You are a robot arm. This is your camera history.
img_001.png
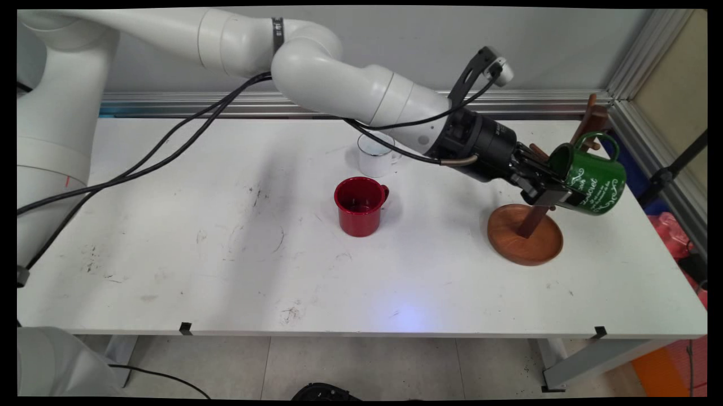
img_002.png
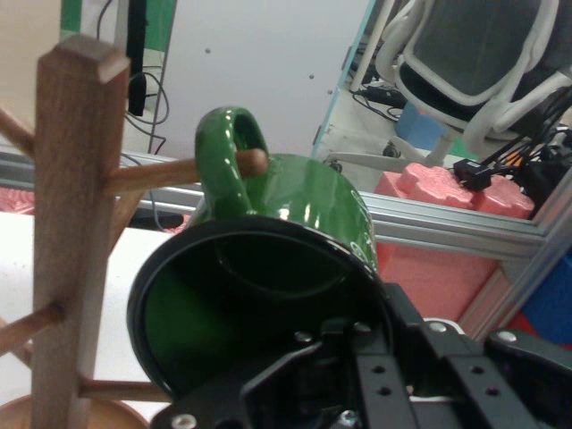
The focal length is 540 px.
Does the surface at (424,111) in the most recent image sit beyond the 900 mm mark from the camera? yes
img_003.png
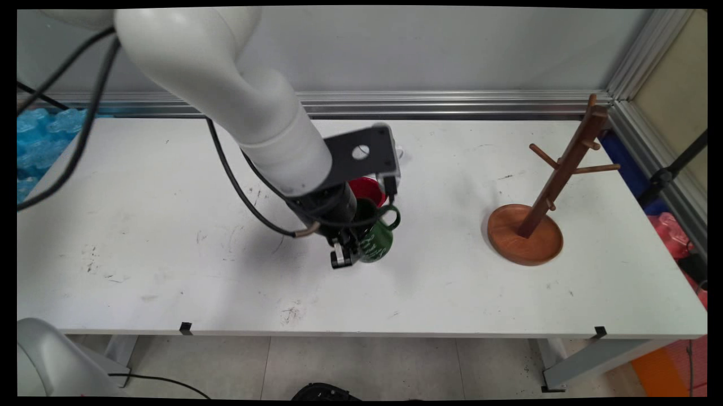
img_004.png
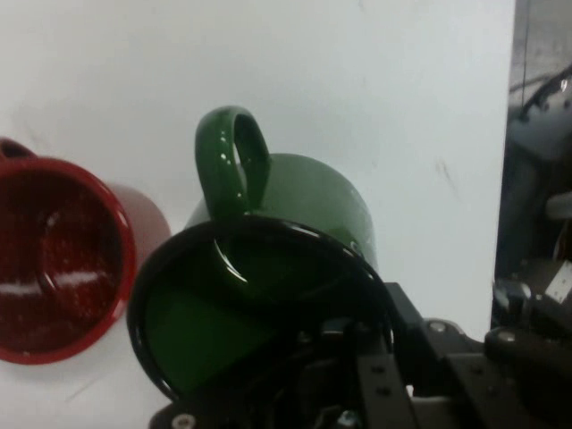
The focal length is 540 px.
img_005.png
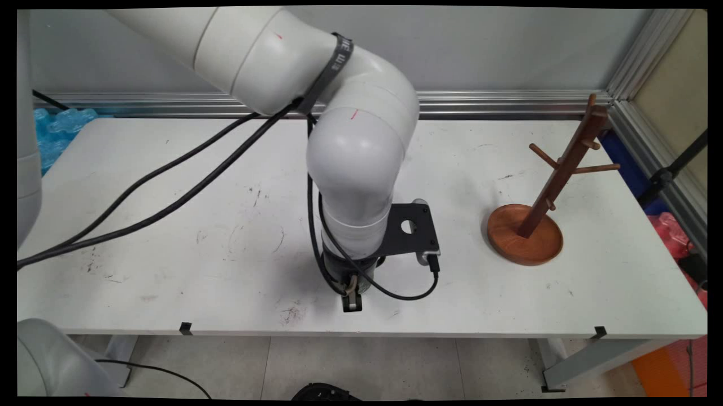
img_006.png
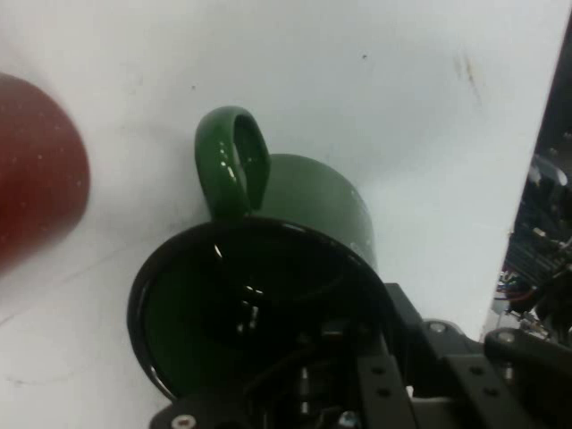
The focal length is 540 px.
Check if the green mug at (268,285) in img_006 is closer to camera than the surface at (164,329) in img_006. no
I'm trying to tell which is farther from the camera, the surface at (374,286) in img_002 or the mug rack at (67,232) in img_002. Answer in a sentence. Of the two, the surface at (374,286) in img_002 and the mug rack at (67,232) in img_002, the farther is the mug rack at (67,232) in img_002.
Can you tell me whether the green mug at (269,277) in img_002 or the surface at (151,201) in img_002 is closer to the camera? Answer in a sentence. Comparing how far the green mug at (269,277) in img_002 and the surface at (151,201) in img_002 are from the camera, the nearer is the green mug at (269,277) in img_002.
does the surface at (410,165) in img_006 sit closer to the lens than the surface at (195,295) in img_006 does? no
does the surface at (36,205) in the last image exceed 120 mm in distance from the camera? yes
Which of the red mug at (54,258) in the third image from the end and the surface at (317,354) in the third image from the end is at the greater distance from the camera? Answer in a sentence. Of the pair the red mug at (54,258) in the third image from the end and the surface at (317,354) in the third image from the end, the one farther out is the red mug at (54,258) in the third image from the end.
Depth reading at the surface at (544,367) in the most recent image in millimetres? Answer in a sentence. Along the camera's viewing axis, the surface at (544,367) in the most recent image is 127 mm out.
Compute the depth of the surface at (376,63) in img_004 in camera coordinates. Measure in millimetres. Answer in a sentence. The depth of the surface at (376,63) in img_004 is 351 mm.
